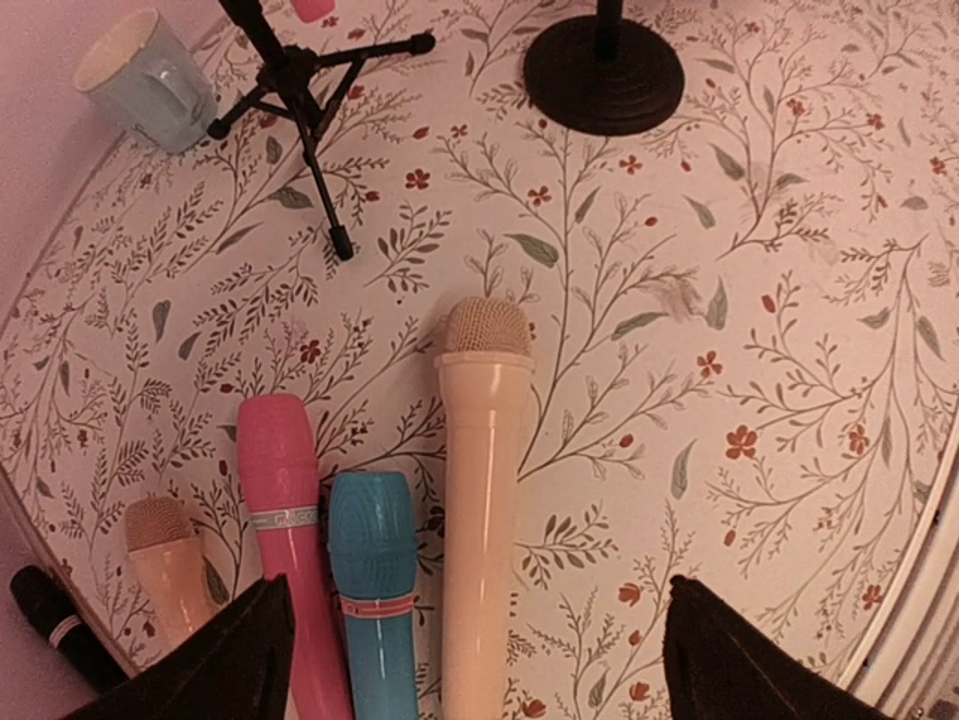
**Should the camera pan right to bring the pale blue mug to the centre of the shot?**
No.

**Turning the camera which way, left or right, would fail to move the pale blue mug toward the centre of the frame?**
Right.

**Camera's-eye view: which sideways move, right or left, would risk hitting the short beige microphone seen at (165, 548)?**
Left.

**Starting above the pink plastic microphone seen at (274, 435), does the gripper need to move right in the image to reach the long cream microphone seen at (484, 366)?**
Yes.

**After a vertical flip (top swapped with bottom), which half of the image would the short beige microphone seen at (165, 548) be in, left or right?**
Left.

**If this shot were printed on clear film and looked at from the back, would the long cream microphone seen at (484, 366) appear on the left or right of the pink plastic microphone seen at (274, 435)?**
Left.

